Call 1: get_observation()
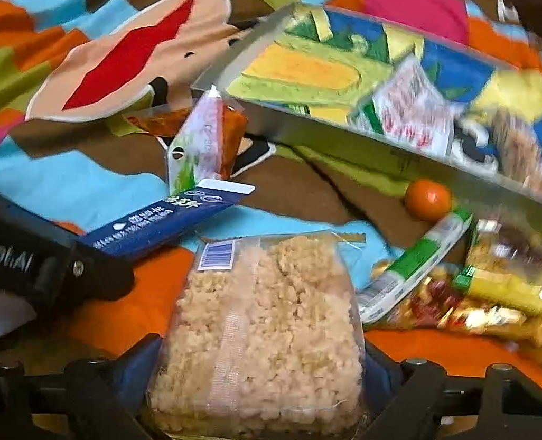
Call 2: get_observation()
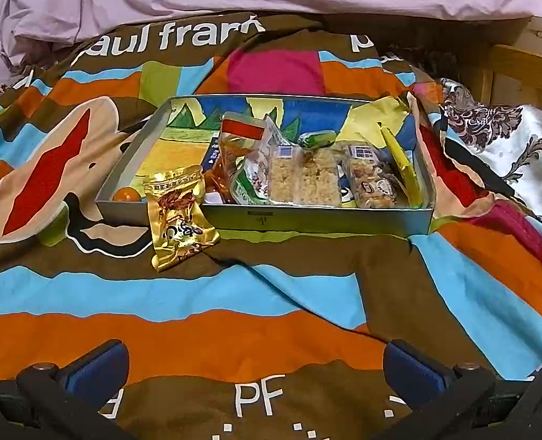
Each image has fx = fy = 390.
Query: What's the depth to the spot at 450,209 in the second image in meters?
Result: 0.38
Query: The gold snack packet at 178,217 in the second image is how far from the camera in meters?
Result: 0.36
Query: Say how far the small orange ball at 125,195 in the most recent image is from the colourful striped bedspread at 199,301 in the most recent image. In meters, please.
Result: 0.20
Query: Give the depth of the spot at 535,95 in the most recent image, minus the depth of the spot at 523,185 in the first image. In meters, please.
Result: 0.23
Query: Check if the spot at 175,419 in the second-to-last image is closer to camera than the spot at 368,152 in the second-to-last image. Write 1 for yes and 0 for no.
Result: 1
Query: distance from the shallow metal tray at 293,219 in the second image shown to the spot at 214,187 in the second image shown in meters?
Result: 0.09
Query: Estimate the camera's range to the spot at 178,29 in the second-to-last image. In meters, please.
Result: 0.41
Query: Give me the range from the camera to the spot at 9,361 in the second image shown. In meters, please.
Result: 0.22
